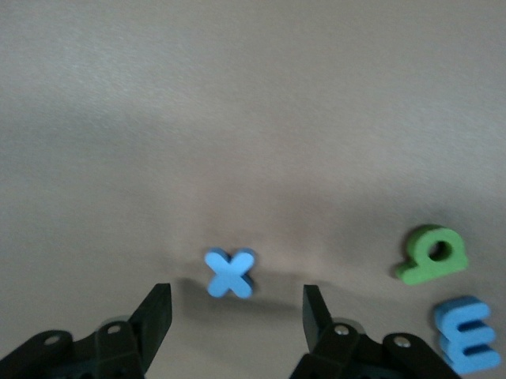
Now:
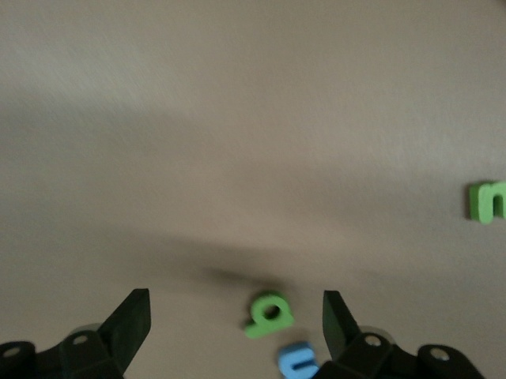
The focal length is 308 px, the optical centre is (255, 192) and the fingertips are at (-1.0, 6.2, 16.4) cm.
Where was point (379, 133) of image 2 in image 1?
out of view
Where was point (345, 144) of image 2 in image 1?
out of view
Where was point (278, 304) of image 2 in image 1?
[449, 239]
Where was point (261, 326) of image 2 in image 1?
[425, 269]
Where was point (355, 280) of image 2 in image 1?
out of view
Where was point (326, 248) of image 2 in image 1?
out of view
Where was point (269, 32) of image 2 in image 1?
out of view
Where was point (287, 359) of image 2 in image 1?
[453, 316]
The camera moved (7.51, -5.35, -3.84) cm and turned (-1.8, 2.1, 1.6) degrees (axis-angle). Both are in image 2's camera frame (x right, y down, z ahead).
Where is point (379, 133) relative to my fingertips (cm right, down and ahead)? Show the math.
Same point in image 1: out of view, so can't triangulate
Depth ≈ 17.8 cm
Right of the camera = (x − centre x) × depth / focal length = (379 − 255) × 17.8 / 308 = 7.2 cm
Down from the camera = (y − centre y) × depth / focal length = (133 − 192) × 17.8 / 308 = -3.4 cm
Offset = (right, down, depth) − fingertips = (7.2, -3.4, 17.8) − (-1.0, 6.2, 16.4) = (8.2, -9.6, 1.4) cm
Between the fingers? no
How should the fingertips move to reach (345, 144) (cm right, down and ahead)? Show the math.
Same point in image 1: out of view, so can't triangulate
Depth ≈ 17.9 cm
Right of the camera = (x − centre x) × depth / focal length = (345 − 255) × 17.9 / 308 = 5.2 cm
Down from the camera = (y − centre y) × depth / focal length = (144 − 192) × 17.9 / 308 = -2.8 cm
Offset = (right, down, depth) − fingertips = (5.2, -2.8, 17.9) − (-1.0, 6.2, 16.4) = (6.2, -9.0, 1.5) cm
Between the fingers? no
